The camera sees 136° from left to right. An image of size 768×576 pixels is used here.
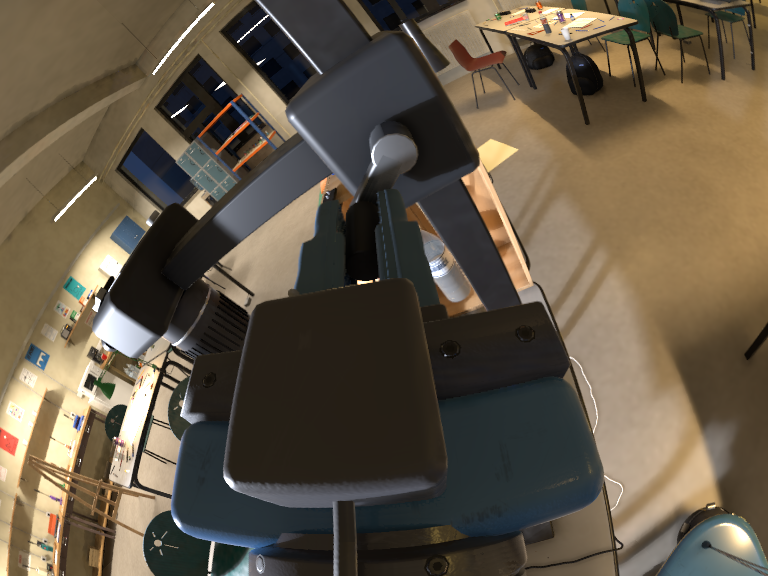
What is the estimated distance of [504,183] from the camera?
2.270 meters

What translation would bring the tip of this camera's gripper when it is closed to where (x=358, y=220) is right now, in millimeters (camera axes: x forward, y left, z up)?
(-15, 1, -4)

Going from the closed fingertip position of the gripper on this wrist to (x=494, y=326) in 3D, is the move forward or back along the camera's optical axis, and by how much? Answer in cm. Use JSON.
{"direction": "back", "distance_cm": 8.3}

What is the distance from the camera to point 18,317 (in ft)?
9.265

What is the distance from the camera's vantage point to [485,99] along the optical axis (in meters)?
3.303

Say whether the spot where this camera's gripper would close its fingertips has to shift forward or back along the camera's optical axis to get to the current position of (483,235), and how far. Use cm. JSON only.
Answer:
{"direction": "forward", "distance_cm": 8.7}

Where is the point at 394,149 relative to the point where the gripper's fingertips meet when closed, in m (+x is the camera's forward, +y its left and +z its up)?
(-0.021, -0.014, 0.027)

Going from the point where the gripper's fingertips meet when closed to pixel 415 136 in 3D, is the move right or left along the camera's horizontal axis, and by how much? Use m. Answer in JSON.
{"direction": "right", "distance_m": 0.026}

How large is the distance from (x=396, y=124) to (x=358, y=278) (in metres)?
0.074

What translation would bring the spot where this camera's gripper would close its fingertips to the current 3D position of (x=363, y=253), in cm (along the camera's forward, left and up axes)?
(-2.9, -0.2, -2.0)

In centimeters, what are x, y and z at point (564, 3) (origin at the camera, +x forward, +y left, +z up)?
(300.8, -273.0, 430.2)

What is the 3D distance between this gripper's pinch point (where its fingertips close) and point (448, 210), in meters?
0.091

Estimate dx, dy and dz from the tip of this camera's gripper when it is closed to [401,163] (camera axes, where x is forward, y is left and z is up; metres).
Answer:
(-0.016, -0.018, 0.023)

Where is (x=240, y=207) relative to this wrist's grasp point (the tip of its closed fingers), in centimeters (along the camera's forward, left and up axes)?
(4.9, 8.9, 2.2)

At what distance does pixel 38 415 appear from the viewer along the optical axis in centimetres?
266.5

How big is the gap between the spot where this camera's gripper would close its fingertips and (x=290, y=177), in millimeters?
73

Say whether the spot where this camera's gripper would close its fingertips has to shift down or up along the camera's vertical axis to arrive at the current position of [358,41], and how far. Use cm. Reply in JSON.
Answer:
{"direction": "up", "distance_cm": 9.8}

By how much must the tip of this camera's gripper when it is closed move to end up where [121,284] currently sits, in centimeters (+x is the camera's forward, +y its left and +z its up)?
(4.6, 20.0, -3.1)
